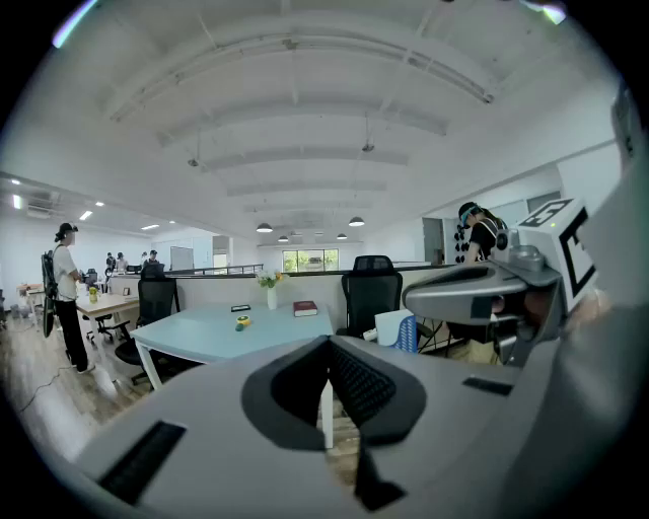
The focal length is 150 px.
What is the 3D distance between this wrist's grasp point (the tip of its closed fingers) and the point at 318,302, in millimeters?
1242

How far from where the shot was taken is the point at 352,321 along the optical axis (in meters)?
1.191

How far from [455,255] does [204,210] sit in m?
7.621

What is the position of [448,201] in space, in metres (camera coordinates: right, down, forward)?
(2.516, -1.243, 2.534)

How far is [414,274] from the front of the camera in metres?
1.366

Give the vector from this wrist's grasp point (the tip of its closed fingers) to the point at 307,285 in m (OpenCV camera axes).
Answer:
(-0.169, 0.156, 1.210)

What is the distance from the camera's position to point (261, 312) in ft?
3.456

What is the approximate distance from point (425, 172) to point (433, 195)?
57.5 cm

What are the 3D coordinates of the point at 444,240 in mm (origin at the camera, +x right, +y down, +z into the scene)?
(3732, -657, 4106)

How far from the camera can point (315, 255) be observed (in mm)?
6666

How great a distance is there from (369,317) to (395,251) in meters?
4.422

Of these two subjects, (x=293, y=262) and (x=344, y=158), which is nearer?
(x=344, y=158)

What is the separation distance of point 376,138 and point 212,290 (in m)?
3.825

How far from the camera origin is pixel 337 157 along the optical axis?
126.99 inches

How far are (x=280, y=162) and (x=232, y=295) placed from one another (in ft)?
11.639

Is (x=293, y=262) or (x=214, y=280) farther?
(x=293, y=262)

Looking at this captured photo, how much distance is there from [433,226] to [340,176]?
3.227 meters

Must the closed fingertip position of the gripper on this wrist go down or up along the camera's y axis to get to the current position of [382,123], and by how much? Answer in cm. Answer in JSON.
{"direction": "up", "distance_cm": 256.8}

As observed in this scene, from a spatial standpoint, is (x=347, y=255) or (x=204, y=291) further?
(x=347, y=255)

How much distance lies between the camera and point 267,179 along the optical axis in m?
4.069

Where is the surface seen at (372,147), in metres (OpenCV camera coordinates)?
(0.743, -1.831, 2.065)

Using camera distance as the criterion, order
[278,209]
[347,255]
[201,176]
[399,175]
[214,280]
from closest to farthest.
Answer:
1. [214,280]
2. [201,176]
3. [399,175]
4. [278,209]
5. [347,255]

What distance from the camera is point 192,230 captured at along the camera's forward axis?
4.059 metres

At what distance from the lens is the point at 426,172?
2.873m

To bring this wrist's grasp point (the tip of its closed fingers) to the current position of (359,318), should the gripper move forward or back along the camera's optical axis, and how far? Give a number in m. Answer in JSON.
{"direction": "forward", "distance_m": 1.068}

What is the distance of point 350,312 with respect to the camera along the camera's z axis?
1.200 meters

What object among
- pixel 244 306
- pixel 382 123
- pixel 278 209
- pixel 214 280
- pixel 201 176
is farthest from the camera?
pixel 278 209
